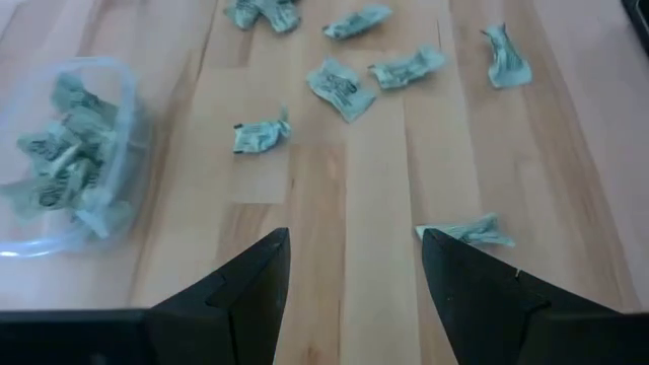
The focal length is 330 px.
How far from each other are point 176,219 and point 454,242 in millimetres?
200

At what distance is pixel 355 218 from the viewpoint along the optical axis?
22.0 centimetres

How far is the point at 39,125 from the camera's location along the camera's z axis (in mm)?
282

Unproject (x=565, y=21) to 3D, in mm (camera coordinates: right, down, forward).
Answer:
(198, -136, 270)

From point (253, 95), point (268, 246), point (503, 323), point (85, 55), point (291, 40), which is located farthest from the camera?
point (85, 55)

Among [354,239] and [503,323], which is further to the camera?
[354,239]

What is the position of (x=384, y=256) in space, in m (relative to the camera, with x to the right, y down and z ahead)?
(0.036, 0.045, 0.208)

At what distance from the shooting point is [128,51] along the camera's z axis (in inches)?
12.18

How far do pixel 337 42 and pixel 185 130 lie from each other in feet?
0.49

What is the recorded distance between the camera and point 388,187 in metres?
0.23

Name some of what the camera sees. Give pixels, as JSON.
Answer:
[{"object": "packet", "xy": [458, 232]}]

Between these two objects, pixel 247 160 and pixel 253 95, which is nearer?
pixel 247 160

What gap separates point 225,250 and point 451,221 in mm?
151

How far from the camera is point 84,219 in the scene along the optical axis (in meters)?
0.20

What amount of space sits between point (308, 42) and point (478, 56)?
0.14m

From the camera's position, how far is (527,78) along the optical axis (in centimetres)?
24.5

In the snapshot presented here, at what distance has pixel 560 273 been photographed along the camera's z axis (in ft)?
0.64

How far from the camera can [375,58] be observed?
0.901 feet
